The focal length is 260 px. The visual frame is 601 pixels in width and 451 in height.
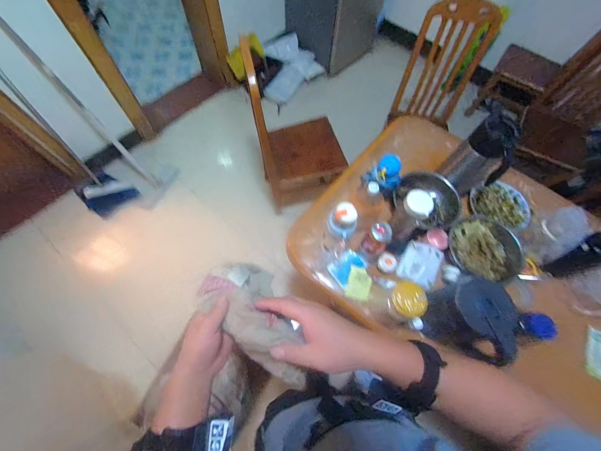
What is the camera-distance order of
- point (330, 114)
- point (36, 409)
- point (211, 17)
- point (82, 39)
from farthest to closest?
point (330, 114) > point (211, 17) > point (82, 39) > point (36, 409)

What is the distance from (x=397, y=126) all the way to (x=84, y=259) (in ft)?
6.542

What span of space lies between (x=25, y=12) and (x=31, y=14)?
22 millimetres

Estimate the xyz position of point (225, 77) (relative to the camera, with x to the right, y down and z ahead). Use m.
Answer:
(-0.577, -1.141, 2.051)

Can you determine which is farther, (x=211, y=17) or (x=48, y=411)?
(x=211, y=17)

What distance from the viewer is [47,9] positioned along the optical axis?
1.186 m

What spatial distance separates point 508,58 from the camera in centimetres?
202.4

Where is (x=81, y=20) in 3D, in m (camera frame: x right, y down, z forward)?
(-1.078, -1.010, 1.306)

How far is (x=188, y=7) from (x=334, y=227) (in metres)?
2.045

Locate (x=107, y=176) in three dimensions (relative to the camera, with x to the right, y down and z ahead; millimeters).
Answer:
(-1188, -301, 1625)

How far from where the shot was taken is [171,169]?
5.839 ft

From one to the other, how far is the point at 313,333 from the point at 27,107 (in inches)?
70.88

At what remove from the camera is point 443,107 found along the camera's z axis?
1595mm

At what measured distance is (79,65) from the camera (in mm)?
1373

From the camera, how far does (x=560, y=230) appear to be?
2.584 feet

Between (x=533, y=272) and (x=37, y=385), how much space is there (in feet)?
4.551

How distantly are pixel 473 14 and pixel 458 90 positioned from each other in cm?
39.3

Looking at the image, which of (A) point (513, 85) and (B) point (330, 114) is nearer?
(A) point (513, 85)

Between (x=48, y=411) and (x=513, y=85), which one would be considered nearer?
(x=48, y=411)

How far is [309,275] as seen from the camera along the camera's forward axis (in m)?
0.847

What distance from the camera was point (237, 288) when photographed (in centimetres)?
37.8

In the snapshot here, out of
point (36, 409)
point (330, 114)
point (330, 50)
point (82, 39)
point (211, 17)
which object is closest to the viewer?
point (36, 409)

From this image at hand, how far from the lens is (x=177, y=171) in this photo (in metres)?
1.800
